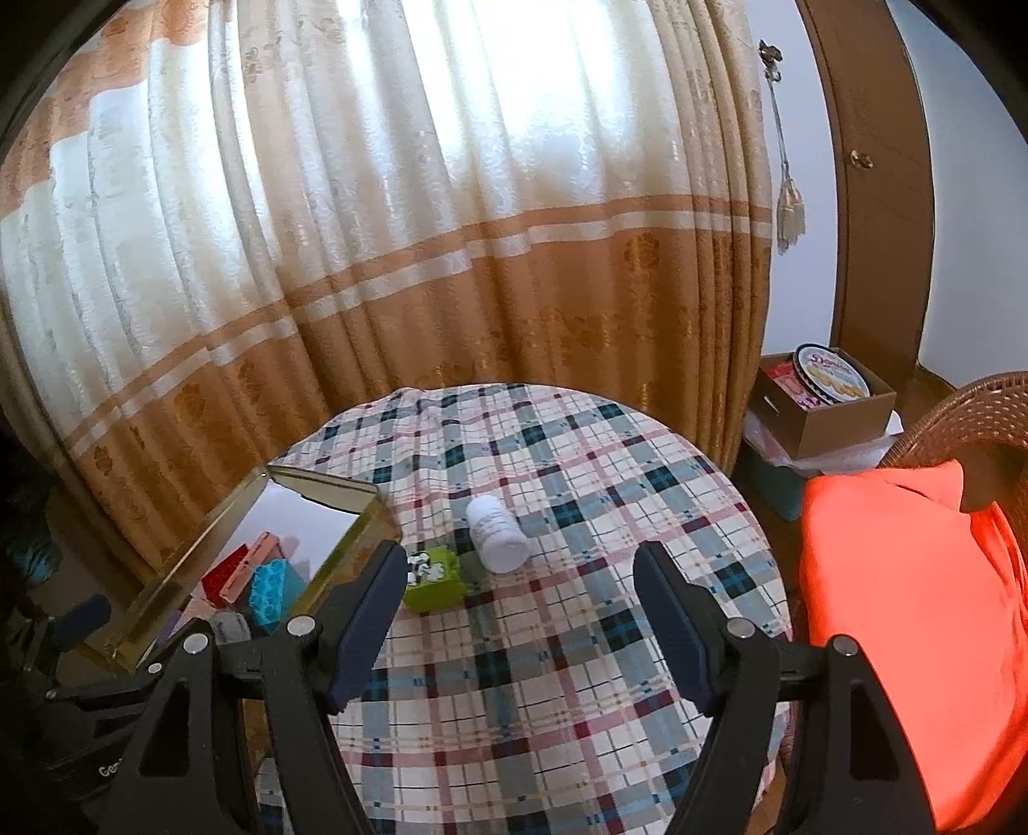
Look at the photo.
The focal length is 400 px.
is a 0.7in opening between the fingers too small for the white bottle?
Yes.
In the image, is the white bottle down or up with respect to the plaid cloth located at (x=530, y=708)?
Up.
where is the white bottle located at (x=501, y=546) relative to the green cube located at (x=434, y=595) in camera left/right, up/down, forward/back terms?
Right 1.8in, up 1.3in, forward 0.4in.
